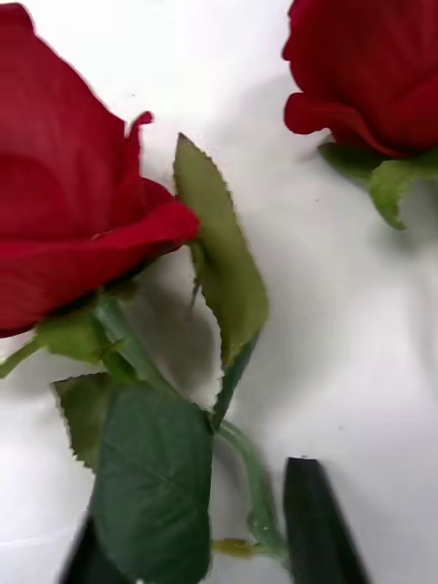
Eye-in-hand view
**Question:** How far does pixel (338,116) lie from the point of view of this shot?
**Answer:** Relative to the camera, pixel (338,116) sits at a depth of 9.9 cm.

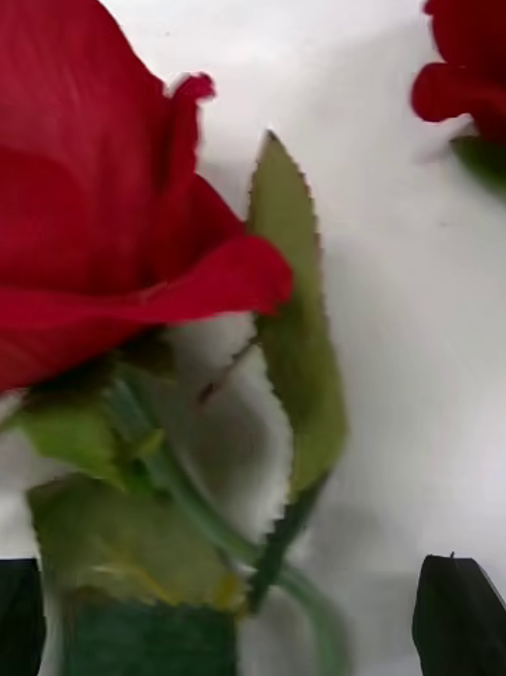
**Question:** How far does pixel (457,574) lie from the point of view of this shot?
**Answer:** Relative to the camera, pixel (457,574) sits at a depth of 10.4 cm.

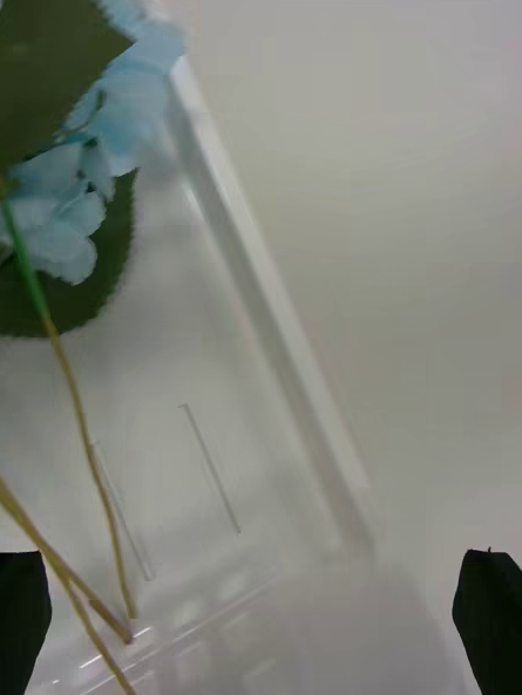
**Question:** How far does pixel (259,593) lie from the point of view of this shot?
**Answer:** Relative to the camera, pixel (259,593) sits at a depth of 24.7 cm.

